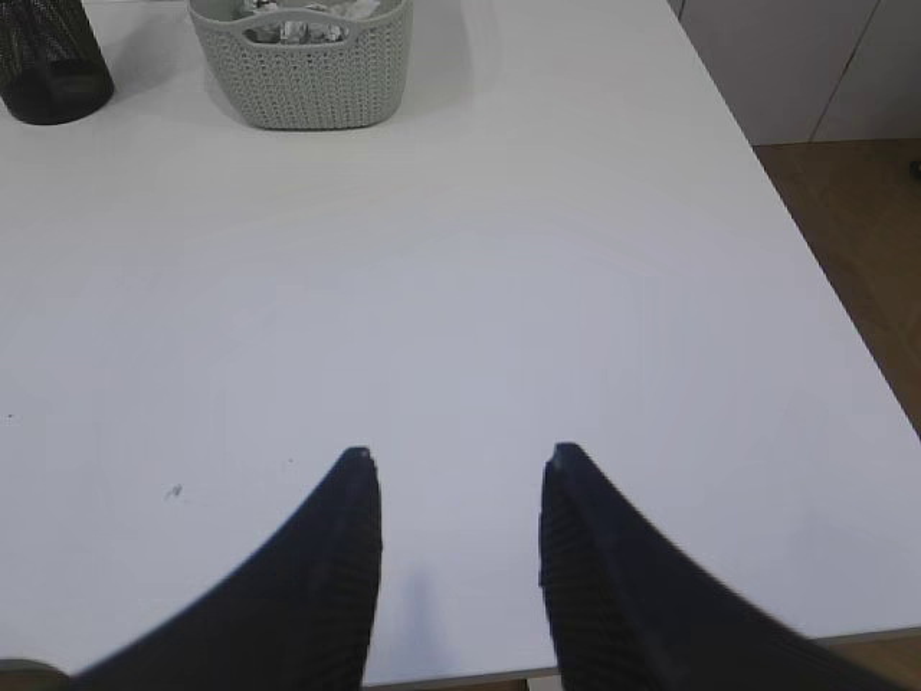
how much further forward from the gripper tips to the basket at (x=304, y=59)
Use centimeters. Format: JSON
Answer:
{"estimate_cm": 41.2}
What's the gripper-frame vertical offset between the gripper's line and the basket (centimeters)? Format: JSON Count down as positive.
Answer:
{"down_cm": -3.5}
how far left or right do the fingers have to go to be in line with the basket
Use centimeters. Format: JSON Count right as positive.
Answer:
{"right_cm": -9.5}
